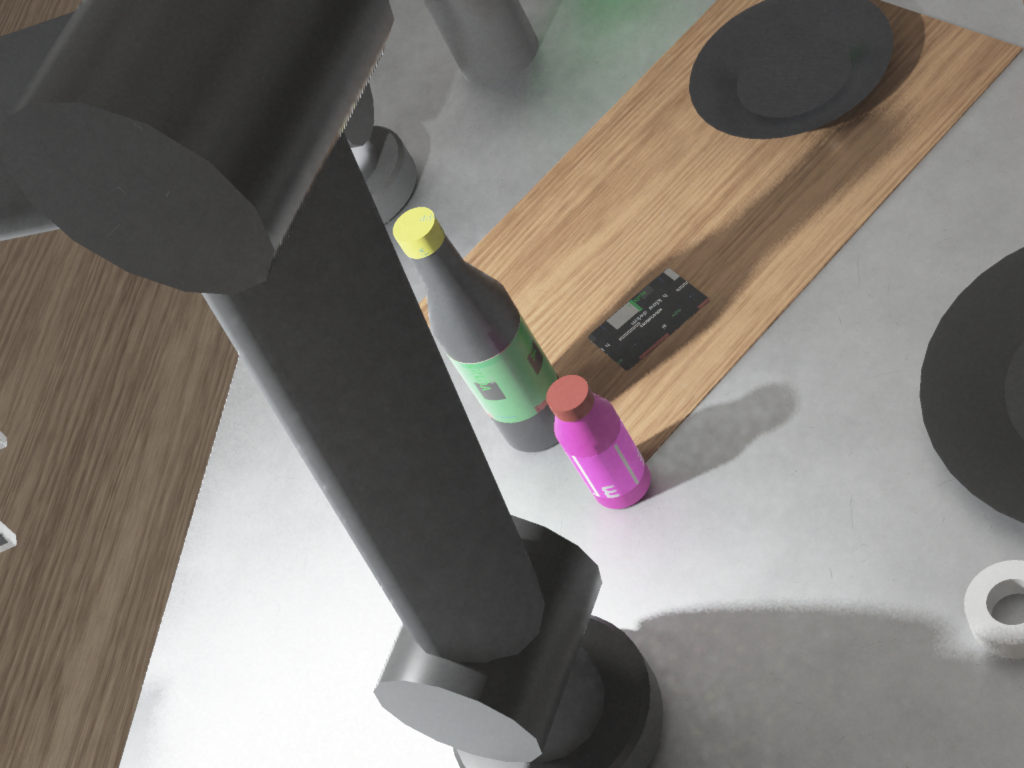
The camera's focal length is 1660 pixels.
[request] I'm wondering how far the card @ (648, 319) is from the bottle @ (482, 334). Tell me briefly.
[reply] Approximately 0.19 metres.
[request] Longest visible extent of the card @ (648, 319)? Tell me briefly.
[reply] It's 0.08 metres long.
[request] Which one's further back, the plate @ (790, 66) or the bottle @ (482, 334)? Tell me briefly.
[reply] That's the plate.
